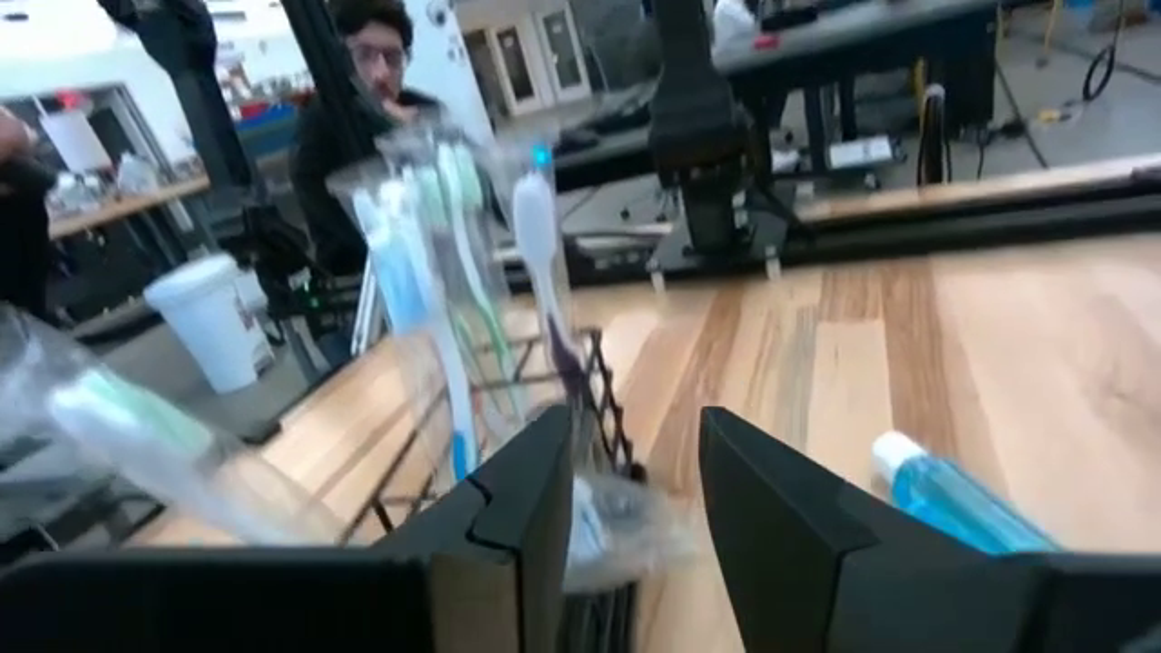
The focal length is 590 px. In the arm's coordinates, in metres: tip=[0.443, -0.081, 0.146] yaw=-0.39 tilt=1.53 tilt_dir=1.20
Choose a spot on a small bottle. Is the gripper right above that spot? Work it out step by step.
Small bottle: pixel (936, 492)
Where the gripper would land: below the image
Error right in the image ≈ 0.110 m
Error up in the image ≈ 0.108 m
Image right, in the arm's axes = (cos(yaw), sin(yaw)) = (cos(-0.39), sin(-0.39)) = (0.925, -0.380)
Image up, in the arm's axes = (-sin(yaw), cos(yaw)) = (0.380, 0.925)
Move = error right * image right + error up * image up = 0.110 * (0.925, -0.380) + 0.108 * (0.380, 0.925) = (0.143, 0.058) m
Goal = tip + move = (0.443, -0.081) + (0.143, 0.058) = (0.586, -0.023) m
Distance to move = sqrt(0.143^2 + 0.058^2) = 0.154 m
Lined up (within 0.02 m)? 0.154 >= 0.02, so no
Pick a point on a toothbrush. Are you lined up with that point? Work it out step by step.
Toothbrush: pixel (458, 169)
Where the gripper would land: below the image
Error right in the image ≈ -0.063 m
Error up in the image ≈ 0.192 m
Image right, in the arm's axes = (cos(yaw), sin(yaw)) = (cos(-0.39), sin(-0.39)) = (0.925, -0.380)
Image up, in the arm's axes = (-sin(yaw), cos(yaw)) = (0.380, 0.925)
Move = error right * image right + error up * image up = -0.063 * (0.925, -0.380) + 0.192 * (0.380, 0.925) = (0.015, 0.202) m
Goal = tip + move = (0.443, -0.081) + (0.015, 0.202) = (0.458, 0.121) m
Distance to move = sqrt(0.015^2 + 0.202^2) = 0.203 m
Lined up (within 0.02 m)? 0.203 >= 0.02, so no
